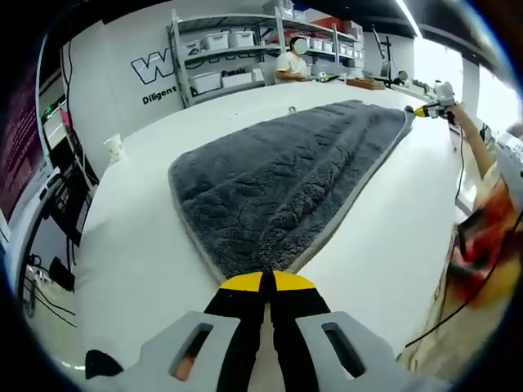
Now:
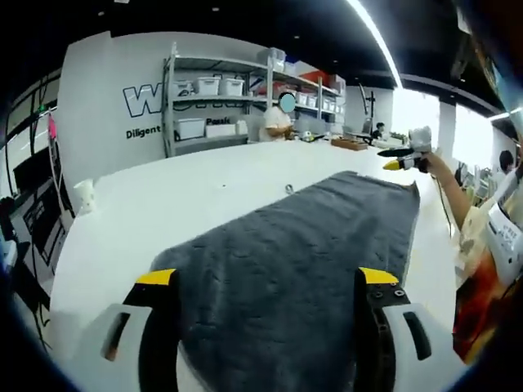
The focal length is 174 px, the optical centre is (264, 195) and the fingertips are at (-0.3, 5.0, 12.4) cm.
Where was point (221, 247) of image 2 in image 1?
[224, 144]
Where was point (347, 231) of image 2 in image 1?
[335, 134]
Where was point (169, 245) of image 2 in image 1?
[186, 153]
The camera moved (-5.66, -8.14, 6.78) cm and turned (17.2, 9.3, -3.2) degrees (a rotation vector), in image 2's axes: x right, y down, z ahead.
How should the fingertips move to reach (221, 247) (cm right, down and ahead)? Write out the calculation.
Match in image 1: (224, 144)
Lens distortion: too large to triangulate
Depth by eye ≈ 24.1 cm
Right of the camera ≈ -6.4 cm
Down from the camera ≈ 7.6 cm
From the fingertips = (right, down, depth) - fingertips = (-6.4, 7.6, 24.1) - (-0.3, 5.0, 12.4) = (-6.1, 2.6, 11.7) cm
If I closed now, would that point be between the fingertips? no
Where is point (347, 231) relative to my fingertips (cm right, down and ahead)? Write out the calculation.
Match in image 1: (335, 134)
Lens distortion: small
With the camera's turn undone = (335, 134) rotated by (-17.2, -9.3, 3.2) degrees = (303, 193)
Parallax in x = 303 - 347 = -44 px
Pixels from centre = 303 - 264 = 39 px
Depth = (focal length * move right - pixels from centre * move ahead) / parallax = (174 * (-5.66) - 39 * 6.78) / (-44) = (-984.84 - 264.42) / (-44) = -1249.26 / (-44) = 28.4 cm
Right of the camera ≈ 15.0 cm
Down from the camera ≈ 6.5 cm
From the fingertips = (right, down, depth) - fingertips = (15.0, 6.5, 28.4) - (-0.3, 5.0, 12.4) = (15.3, 1.5, 16.0) cm
If I closed now, would that point be between the fingertips? no
